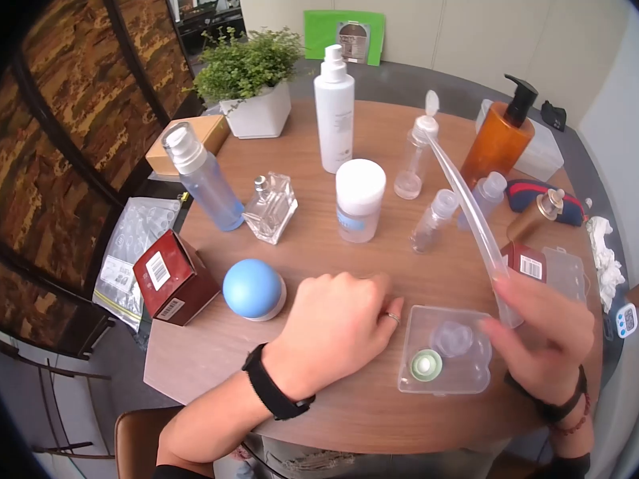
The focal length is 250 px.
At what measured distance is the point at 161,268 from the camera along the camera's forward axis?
0.756 ft

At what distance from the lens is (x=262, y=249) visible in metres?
0.313

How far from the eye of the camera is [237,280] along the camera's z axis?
23.8 centimetres

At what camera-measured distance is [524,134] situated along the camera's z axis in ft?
0.665

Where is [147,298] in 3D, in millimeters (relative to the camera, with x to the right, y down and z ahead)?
(-196, 65, 221)

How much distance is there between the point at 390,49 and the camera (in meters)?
3.094

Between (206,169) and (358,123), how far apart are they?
0.261m

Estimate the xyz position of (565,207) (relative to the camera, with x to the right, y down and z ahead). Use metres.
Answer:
(0.435, -0.059, 0.265)

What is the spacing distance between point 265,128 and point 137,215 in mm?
274

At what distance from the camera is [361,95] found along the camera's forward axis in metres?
1.703

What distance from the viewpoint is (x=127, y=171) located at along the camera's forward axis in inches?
32.92

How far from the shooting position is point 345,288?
0.621ft

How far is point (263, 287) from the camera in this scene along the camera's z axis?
23.9 cm

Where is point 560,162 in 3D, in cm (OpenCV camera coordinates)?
(42.8, -14.1, 26.1)
